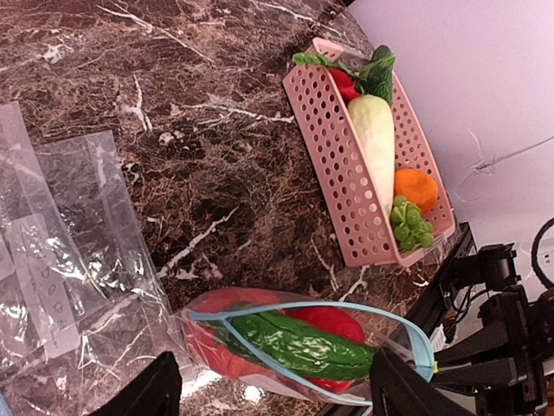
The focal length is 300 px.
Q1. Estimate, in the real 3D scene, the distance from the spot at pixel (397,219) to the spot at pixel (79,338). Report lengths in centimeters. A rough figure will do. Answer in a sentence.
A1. From the spot at pixel (397,219) to the spot at pixel (79,338) it is 34 centimeters.

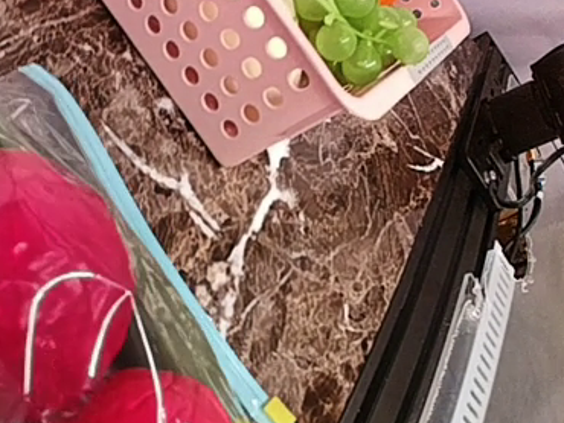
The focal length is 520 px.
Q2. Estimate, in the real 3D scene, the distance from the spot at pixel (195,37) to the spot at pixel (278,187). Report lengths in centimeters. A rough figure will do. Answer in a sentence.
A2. From the spot at pixel (195,37) to the spot at pixel (278,187) it is 9 centimeters.

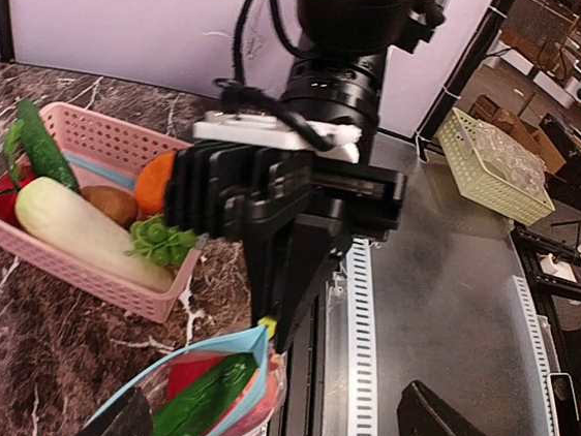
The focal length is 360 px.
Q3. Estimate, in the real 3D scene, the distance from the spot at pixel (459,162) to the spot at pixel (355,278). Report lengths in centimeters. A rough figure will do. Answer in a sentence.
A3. From the spot at pixel (459,162) to the spot at pixel (355,278) it is 39 centimeters.

